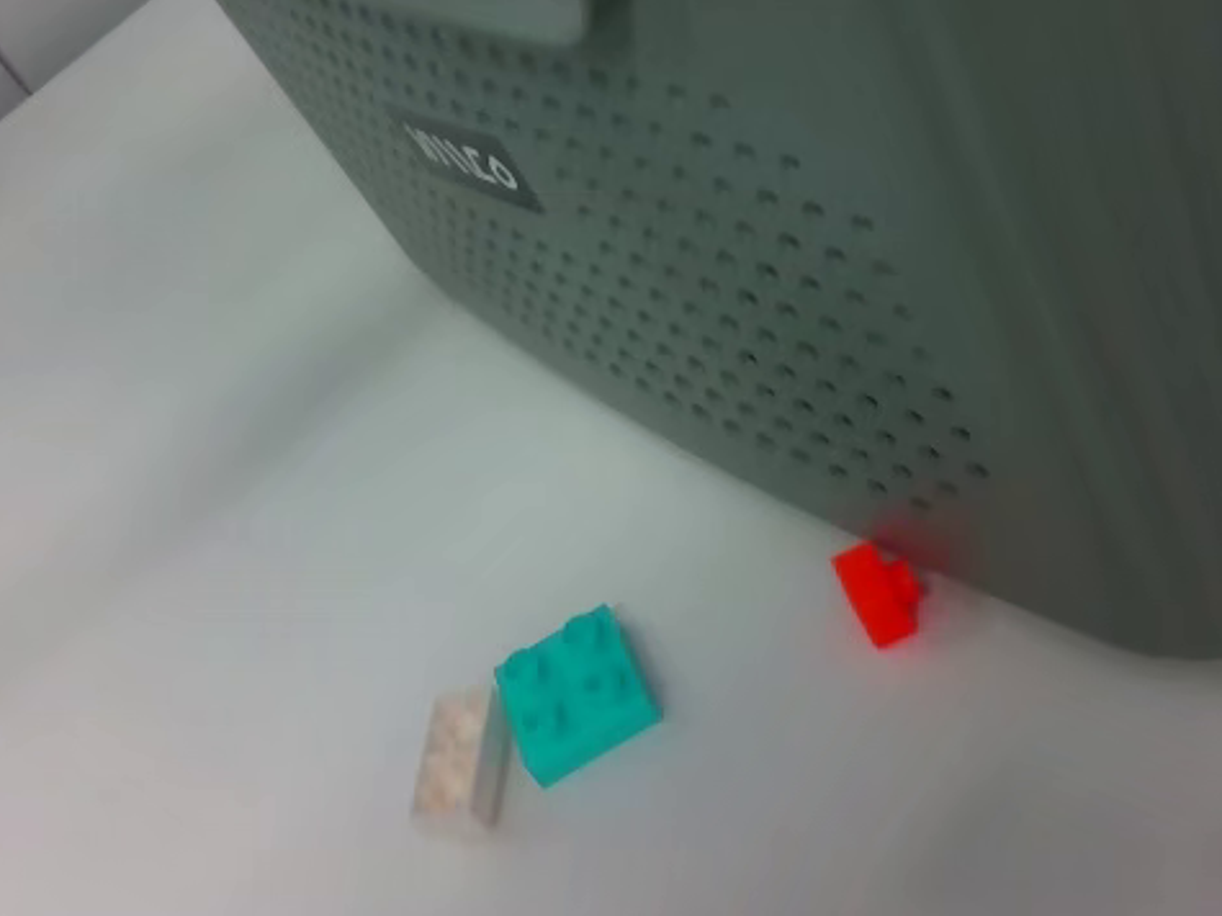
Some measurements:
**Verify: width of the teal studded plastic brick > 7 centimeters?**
no

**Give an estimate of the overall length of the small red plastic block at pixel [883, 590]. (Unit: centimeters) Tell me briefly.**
Roughly 2.1 centimeters at its longest.

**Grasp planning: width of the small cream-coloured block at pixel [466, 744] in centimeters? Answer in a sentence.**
My estimate is 2.0 centimeters.

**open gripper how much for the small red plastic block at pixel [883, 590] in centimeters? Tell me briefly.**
Somewhere near 1.5 centimeters.

